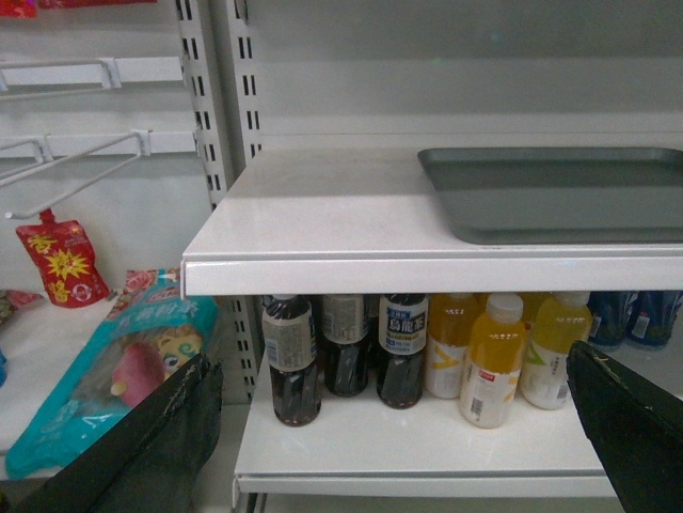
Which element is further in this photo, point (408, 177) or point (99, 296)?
point (99, 296)

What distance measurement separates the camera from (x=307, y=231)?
16.20 inches

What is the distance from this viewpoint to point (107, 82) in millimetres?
598

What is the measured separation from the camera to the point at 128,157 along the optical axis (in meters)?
0.68

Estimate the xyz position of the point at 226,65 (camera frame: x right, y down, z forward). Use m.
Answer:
(-0.178, -0.293, 0.634)

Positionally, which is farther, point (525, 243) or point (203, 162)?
point (203, 162)

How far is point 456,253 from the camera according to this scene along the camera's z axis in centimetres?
36.6

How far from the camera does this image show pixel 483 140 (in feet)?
2.17

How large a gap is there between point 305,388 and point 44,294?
0.53 metres

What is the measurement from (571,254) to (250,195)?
0.34 m

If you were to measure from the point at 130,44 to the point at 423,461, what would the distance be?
68.8 cm

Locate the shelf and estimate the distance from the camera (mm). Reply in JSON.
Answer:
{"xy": [321, 229], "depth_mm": 415}

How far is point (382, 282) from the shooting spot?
365 mm

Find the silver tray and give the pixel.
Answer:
[560,195]

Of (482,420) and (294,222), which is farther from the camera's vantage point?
(482,420)

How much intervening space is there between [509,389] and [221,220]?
393mm

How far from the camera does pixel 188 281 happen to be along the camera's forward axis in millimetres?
369

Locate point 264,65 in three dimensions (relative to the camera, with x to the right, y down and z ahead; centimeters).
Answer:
(-11.9, -28.6, 61.8)

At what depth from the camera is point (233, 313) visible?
839 millimetres
